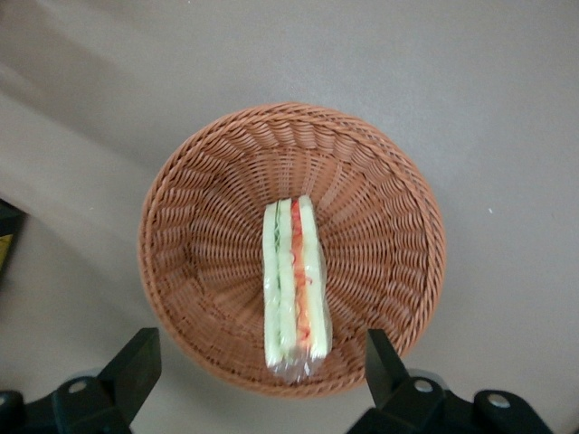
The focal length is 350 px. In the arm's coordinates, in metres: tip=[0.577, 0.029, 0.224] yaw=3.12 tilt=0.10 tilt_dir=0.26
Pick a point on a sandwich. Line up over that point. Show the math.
Sandwich: pixel (295, 286)
Where the gripper would land: (292, 248)
Error right in the picture ≈ 0.004 m
Error up in the picture ≈ -0.027 m
Picture right, in the arm's axes = (cos(yaw), sin(yaw)) = (cos(3.12), sin(3.12)) = (-1.000, 0.022)
Picture up, in the arm's axes = (-sin(yaw), cos(yaw)) = (-0.022, -1.000)
Move = error right × picture right + error up × picture up = 0.004 × (-1.000, 0.022) + (-0.027) × (-0.022, -1.000) = (-0.003, 0.027) m
Target = tip + move = (0.577, 0.029) + (-0.003, 0.027) = (0.574, 0.056) m
Length of the move = √((-0.003)² + 0.027²) = 0.027 m
Lined up already (within 0.02 m)? 0.027 ≥ 0.02, so no
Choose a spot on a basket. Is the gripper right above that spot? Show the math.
Basket: pixel (194, 252)
Where the gripper would land: (292, 248)
Error right in the picture ≈ -0.114 m
Error up in the picture ≈ -0.023 m
Picture right, in the arm's axes = (cos(yaw), sin(yaw)) = (cos(3.12), sin(3.12)) = (-1.000, 0.022)
Picture up, in the arm's axes = (-sin(yaw), cos(yaw)) = (-0.022, -1.000)
Move = error right × picture right + error up × picture up = -0.114 × (-1.000, 0.022) + (-0.023) × (-0.022, -1.000) = (0.115, 0.020) m
Target = tip + move = (0.577, 0.029) + (0.115, 0.020) = (0.692, 0.049) m
Length of the move = √(0.115² + 0.020²) = 0.117 m
Lined up (within 0.02 m)? 0.117 ≥ 0.02, so no
